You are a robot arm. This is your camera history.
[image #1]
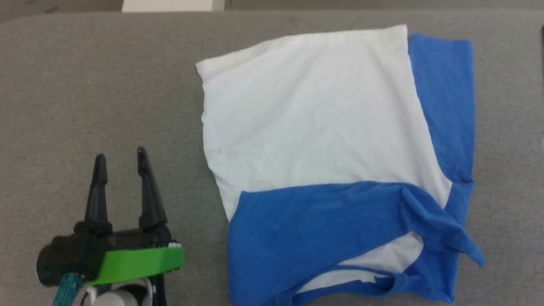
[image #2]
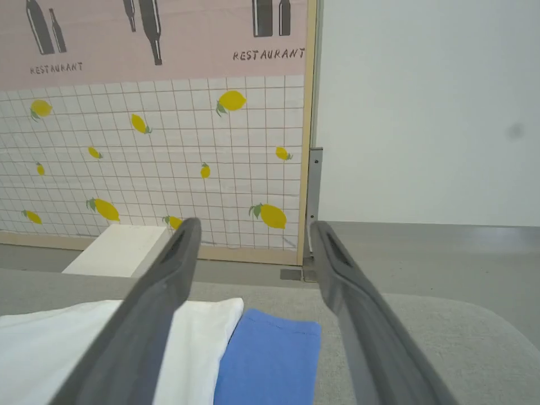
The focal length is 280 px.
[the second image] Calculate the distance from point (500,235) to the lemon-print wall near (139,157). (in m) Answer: Approximately 1.302 m
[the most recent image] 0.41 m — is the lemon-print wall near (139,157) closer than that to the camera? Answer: Nope
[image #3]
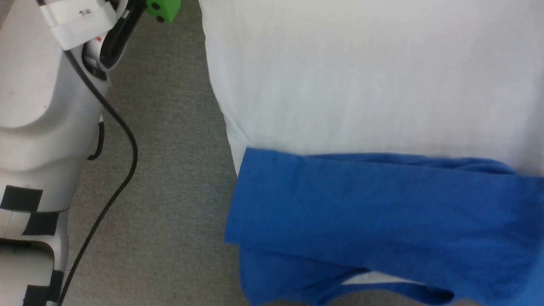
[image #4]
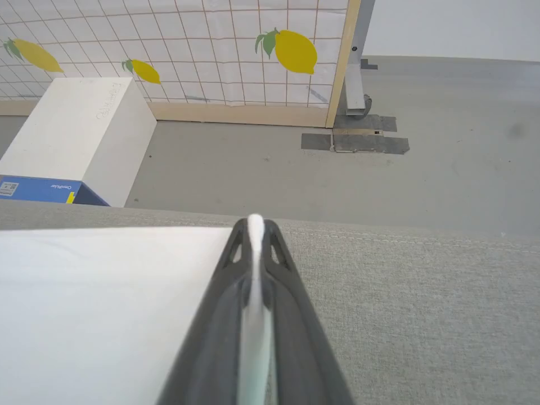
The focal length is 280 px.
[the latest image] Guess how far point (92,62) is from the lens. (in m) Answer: Approximately 0.586 m
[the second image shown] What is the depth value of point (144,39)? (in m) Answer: Approximately 0.662 m
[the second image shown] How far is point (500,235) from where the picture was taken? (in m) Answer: Approximately 1.078 m
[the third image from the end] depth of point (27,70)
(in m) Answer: Approximately 0.712 m
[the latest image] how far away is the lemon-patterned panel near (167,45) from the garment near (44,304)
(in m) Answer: Approximately 0.535 m
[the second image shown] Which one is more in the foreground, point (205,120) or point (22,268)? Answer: Point (205,120)
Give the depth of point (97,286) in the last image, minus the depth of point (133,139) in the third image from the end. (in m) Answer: -0.619 m
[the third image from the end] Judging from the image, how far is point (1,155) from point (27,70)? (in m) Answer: Approximately 0.354 m
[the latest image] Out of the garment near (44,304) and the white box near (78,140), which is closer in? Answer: The garment
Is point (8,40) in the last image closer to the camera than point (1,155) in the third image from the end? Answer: Yep
